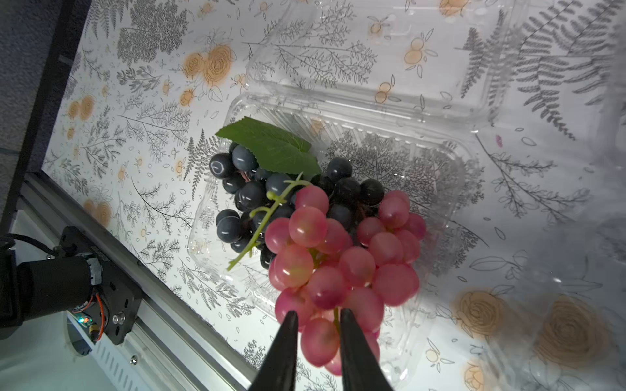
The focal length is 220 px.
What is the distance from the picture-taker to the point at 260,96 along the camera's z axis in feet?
0.749

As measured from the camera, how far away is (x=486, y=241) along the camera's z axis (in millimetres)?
147

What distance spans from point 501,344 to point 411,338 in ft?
0.176

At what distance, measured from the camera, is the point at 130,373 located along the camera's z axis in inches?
10.44

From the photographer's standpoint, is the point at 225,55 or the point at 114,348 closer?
the point at 225,55

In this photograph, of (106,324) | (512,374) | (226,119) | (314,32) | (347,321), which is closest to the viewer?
(347,321)

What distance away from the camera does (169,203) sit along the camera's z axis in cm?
26.6

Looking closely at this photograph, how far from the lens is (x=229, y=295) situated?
22.1 centimetres

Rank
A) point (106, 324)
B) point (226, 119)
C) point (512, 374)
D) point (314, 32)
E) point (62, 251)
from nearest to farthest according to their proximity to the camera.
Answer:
point (512, 374) → point (314, 32) → point (226, 119) → point (106, 324) → point (62, 251)

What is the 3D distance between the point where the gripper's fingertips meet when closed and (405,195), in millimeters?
89

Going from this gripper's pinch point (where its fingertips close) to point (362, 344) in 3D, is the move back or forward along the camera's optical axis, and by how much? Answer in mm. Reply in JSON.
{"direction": "back", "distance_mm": 23}

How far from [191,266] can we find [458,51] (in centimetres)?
31.1

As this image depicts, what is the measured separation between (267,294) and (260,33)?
0.251m

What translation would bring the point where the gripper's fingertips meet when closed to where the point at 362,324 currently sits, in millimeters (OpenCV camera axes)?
(20, 1, 1)

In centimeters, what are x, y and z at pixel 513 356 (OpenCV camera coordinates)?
(12.4, 9.4, 13.7)

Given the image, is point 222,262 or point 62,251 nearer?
point 222,262

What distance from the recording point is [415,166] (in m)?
0.167

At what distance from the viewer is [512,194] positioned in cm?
14.4

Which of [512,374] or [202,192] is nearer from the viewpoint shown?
[512,374]

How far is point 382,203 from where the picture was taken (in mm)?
134

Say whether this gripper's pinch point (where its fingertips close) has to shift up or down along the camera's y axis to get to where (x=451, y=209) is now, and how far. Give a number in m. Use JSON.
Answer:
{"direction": "up", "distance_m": 0.042}

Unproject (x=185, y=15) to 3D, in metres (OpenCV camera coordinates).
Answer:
(-0.169, -0.221, 0.285)

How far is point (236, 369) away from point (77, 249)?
0.301 metres

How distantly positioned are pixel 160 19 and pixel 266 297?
1.227ft

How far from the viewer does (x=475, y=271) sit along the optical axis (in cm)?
14.8

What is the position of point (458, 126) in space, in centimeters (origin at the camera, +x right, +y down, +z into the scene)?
(10.4, -4.8, 15.9)

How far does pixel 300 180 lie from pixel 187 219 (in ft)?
0.597
